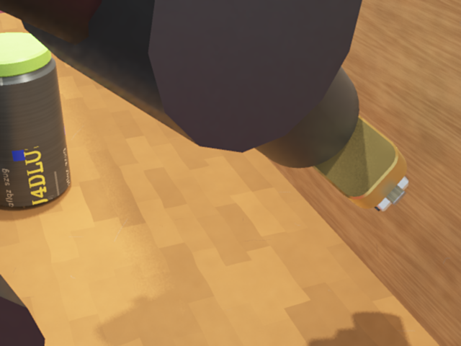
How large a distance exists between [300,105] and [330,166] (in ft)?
0.413

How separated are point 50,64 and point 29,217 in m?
0.148

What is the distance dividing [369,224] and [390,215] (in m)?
0.036

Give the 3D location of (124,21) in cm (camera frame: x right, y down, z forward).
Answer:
(-3.0, -4.3, 18.5)

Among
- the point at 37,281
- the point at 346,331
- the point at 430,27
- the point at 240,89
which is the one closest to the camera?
the point at 240,89

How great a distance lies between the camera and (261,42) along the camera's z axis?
0.672 feet

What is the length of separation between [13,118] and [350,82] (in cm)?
35.9

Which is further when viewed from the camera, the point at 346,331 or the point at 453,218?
the point at 346,331

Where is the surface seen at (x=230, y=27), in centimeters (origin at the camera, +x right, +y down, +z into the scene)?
(0.0, -4.4, 19.4)

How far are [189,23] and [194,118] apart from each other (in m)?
0.030

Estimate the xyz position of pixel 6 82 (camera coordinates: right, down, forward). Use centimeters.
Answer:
(-19.7, -7.9, 57.1)

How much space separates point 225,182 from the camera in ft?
2.259

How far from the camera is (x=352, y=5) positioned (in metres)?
0.226

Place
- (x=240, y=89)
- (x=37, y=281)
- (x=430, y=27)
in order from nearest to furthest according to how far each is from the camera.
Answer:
(x=240, y=89) < (x=430, y=27) < (x=37, y=281)

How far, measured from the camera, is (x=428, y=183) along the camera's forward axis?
46.6 cm

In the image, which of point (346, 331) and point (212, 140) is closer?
point (212, 140)

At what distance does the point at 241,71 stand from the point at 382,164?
157 mm

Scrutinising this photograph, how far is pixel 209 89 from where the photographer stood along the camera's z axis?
0.199m

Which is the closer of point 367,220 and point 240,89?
point 240,89

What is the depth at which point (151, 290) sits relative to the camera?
54.0 cm

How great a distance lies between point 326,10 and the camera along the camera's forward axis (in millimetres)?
218

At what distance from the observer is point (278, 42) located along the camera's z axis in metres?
0.210

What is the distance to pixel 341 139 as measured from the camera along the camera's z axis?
0.339 meters
